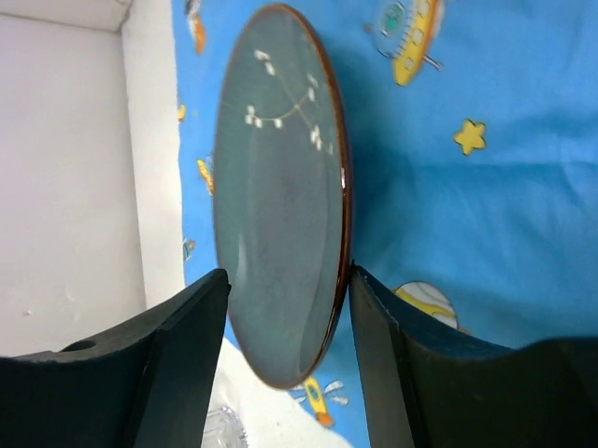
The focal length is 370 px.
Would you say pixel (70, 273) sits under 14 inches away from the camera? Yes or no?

No

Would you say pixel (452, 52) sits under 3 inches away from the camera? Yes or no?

No

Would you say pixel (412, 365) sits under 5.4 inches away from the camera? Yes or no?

Yes

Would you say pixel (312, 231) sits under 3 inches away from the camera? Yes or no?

No

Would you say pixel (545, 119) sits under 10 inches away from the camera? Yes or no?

Yes

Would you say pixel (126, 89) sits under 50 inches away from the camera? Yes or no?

Yes

